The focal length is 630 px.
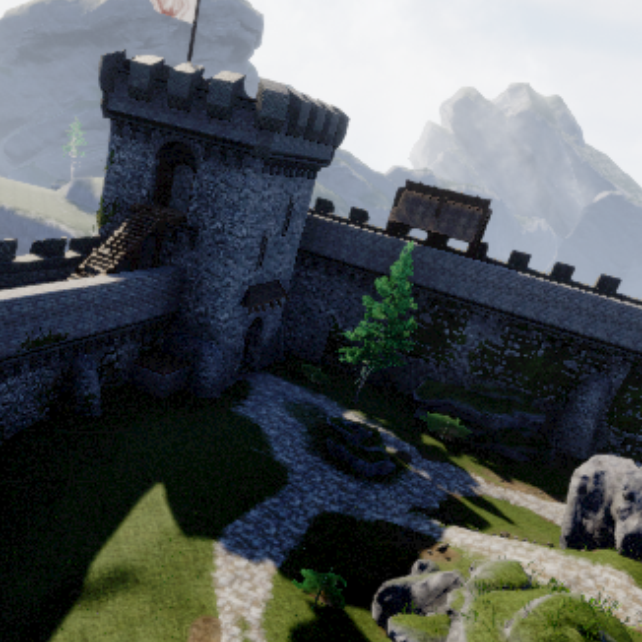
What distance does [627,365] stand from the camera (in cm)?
4427

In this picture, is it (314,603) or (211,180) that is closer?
(314,603)

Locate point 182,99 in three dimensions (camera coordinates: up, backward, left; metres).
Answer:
(11.63, -35.26, 7.64)

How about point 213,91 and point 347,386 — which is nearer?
point 213,91

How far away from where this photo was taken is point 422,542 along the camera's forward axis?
25.0m

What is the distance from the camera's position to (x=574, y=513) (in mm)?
26598

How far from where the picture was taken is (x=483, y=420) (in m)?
41.9

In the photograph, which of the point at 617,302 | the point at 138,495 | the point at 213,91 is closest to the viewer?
the point at 138,495

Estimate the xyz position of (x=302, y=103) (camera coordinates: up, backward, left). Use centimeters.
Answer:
(1130, -3600, 128)

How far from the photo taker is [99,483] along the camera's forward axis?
26096 millimetres

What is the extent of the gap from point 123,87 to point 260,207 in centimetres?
1018

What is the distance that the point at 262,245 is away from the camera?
39.3 metres

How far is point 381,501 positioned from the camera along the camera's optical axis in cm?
2945

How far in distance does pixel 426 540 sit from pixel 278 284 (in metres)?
22.9

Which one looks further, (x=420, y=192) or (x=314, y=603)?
(x=420, y=192)

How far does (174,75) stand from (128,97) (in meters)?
3.45

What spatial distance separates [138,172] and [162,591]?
2546cm

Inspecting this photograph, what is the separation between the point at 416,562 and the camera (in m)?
22.3

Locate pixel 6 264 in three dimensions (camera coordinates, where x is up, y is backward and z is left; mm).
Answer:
(2728, -29294, 15135)

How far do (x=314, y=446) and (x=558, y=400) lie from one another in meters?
20.0

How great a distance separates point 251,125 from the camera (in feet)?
114

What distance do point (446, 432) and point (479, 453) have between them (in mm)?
2396

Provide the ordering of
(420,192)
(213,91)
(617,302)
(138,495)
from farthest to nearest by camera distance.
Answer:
(420,192) > (617,302) > (213,91) > (138,495)
